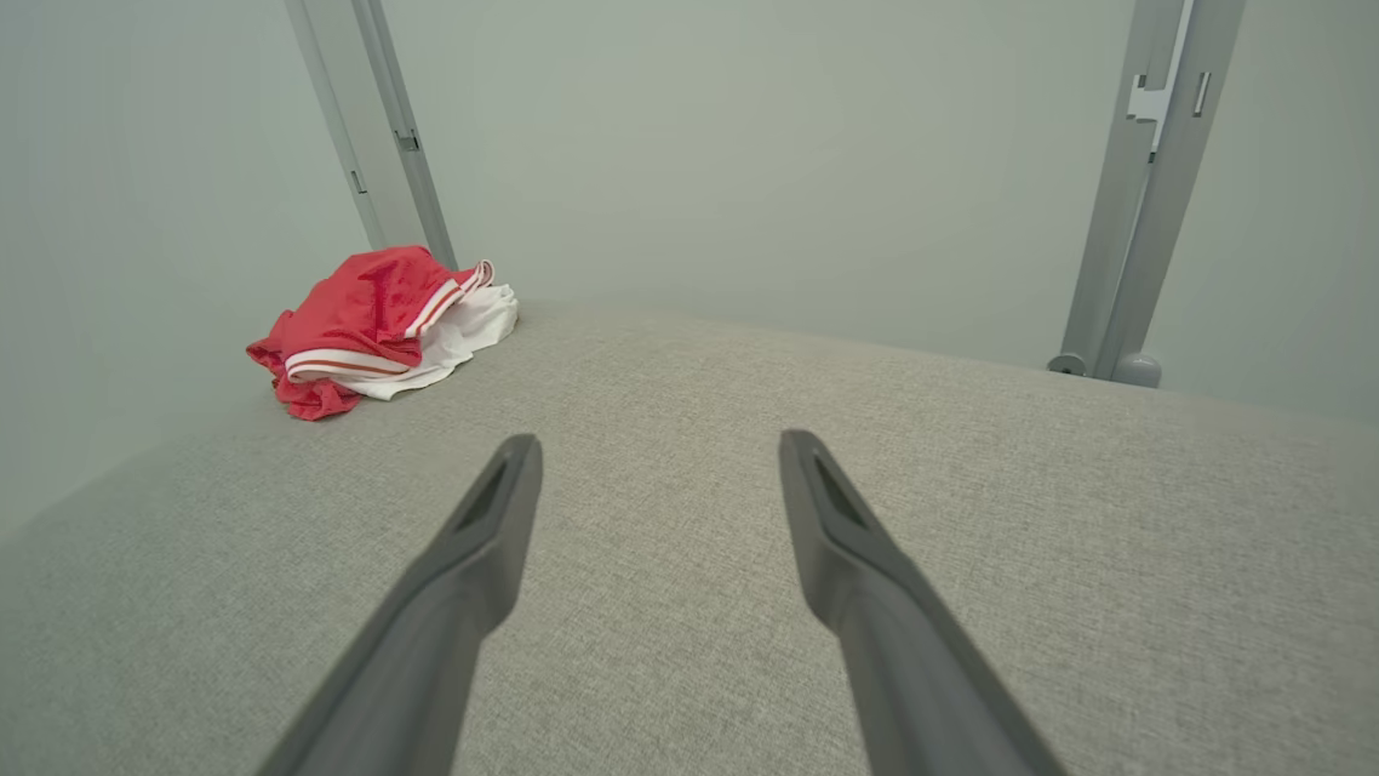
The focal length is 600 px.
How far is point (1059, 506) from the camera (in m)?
0.26
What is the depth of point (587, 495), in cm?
30.8
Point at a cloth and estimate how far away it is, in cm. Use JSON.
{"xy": [474, 324], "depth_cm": 50.8}
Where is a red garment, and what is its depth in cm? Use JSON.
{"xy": [366, 312], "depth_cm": 44.6}
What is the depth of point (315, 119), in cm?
89.1
